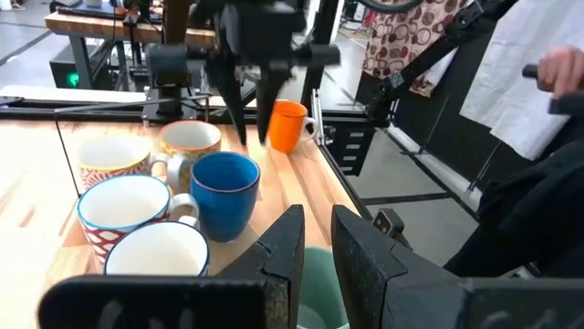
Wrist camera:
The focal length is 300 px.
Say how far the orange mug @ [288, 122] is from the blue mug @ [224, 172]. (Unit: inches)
11.0 in

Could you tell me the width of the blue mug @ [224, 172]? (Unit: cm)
7.4 cm

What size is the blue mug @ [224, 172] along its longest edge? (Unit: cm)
12.2 cm

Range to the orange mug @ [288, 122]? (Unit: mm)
655 mm

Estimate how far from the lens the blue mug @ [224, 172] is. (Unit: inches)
16.2 in

